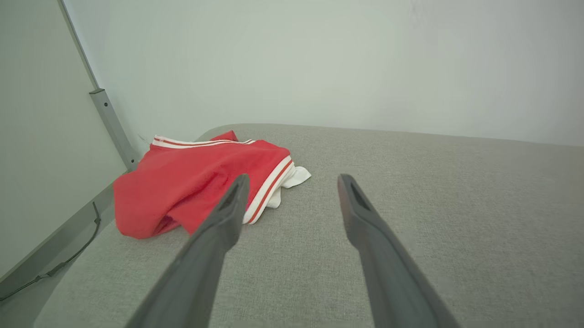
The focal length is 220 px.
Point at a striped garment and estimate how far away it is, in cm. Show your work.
Position in the image: (196, 181)
Endpoints: (114, 191), (307, 171)
Size in pixels = √((307 - 114)² + (191 - 171)²) = 194 px
Actual size ≈ 23.7 cm
Distance from the camera = focal length · actual size / size in pixels = 220 · 23.7 / 194 = 26.9 cm
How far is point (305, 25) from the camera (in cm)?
53.6
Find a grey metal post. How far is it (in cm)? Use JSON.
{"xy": [111, 123], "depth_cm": 69.5}
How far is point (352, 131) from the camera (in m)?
0.463
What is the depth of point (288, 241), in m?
0.240
